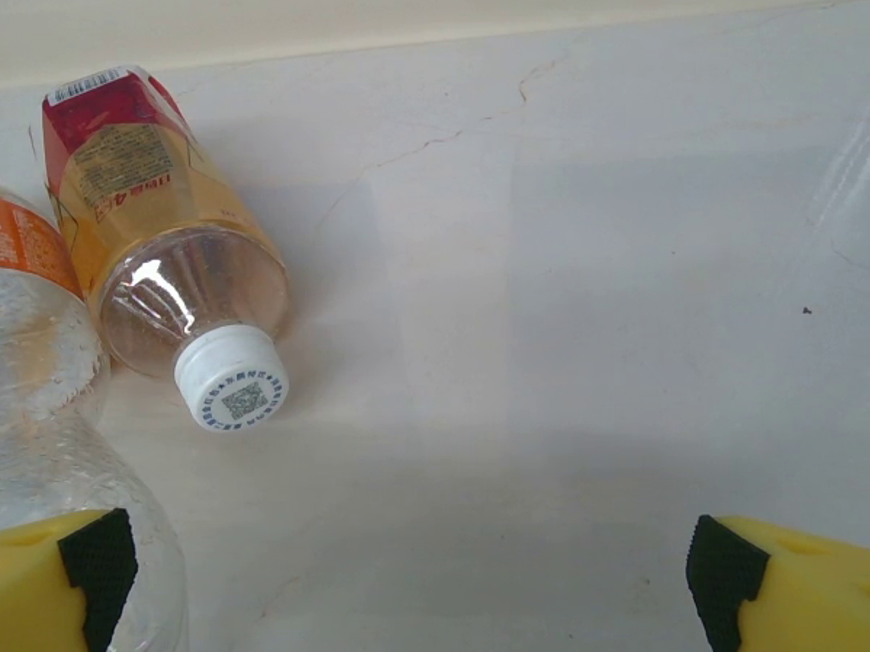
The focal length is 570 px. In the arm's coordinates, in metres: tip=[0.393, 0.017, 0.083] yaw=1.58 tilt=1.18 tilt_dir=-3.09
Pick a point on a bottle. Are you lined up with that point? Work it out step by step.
Bottle: pixel (180, 272)
Spot straight below the gripper: (439, 644)
Gap right in the image ~ -0.072 m
Gap up in the image ~ 0.094 m
Image right, in the arm's axes = (cos(yaw), sin(yaw)) = (cos(1.58), sin(1.58)) = (-0.009, 1.000)
Image up, in the arm's axes = (-sin(yaw), cos(yaw)) = (-1.000, -0.009)
Move = gap right * image right + gap up * image up = -0.072 * (-0.009, 1.000) + 0.094 * (-1.000, -0.009) = (-0.093, -0.073) m
Goal = tip + move = (0.393, 0.017) + (-0.093, -0.073) = (0.300, -0.056) m
Distance to move = sqrt((-0.093)**2 + (-0.073)**2) = 0.118 m
Lined up (within 0.02 m)? 0.118 >= 0.02, so no
